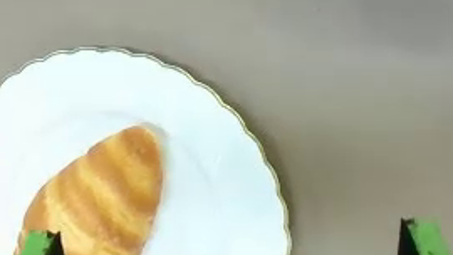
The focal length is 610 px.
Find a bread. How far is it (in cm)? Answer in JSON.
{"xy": [101, 200], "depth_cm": 33.0}
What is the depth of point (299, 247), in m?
0.34
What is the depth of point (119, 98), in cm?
34.6
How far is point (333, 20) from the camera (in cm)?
32.2
